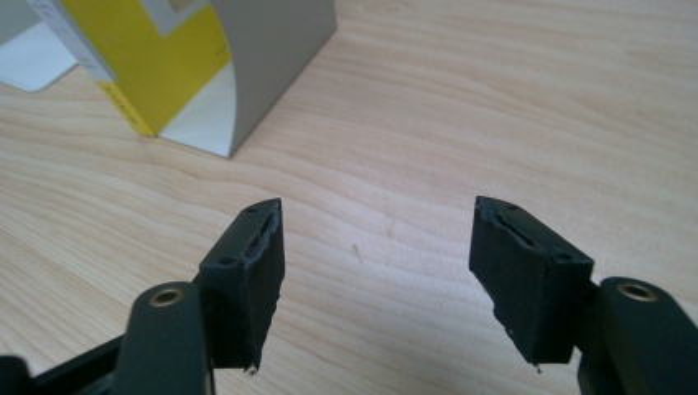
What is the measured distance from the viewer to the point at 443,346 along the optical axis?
0.438 feet

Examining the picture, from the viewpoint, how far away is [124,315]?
15.3 centimetres

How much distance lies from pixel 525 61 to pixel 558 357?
199 millimetres

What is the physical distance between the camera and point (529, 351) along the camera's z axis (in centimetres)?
7.4

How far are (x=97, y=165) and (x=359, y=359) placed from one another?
0.601 feet

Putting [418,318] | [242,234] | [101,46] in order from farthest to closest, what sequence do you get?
[101,46], [418,318], [242,234]

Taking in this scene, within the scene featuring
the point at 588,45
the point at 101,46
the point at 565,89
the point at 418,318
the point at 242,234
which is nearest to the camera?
the point at 242,234

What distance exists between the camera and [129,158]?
20.6cm

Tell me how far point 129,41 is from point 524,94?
216 millimetres

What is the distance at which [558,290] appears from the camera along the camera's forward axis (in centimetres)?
6.8

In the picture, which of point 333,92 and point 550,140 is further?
point 333,92

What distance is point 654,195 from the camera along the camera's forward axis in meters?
0.161

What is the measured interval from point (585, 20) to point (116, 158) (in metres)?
0.312

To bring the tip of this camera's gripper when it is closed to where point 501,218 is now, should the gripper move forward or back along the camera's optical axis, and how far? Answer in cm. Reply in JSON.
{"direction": "back", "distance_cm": 2.7}

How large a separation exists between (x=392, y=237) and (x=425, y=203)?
2.4 centimetres

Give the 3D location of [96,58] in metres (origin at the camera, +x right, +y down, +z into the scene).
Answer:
(-0.122, -0.067, 0.172)

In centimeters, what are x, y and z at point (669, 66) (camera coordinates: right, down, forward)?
(18.6, -7.6, 20.6)

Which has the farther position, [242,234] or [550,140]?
[550,140]

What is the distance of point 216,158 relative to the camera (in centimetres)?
19.9

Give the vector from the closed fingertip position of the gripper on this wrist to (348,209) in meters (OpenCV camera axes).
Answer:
(-0.009, 0.000, 0.059)

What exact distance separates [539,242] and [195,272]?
0.142 metres

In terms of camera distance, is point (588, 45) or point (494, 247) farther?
point (588, 45)

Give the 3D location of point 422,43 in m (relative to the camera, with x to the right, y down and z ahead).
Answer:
(0.050, -0.104, 0.241)

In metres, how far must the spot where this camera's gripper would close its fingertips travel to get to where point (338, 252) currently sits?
0.052

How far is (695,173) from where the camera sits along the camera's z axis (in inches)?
6.48

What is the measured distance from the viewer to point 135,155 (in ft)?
0.678

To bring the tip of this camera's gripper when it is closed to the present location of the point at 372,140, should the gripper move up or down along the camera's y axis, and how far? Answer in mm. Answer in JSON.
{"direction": "up", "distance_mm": 37}
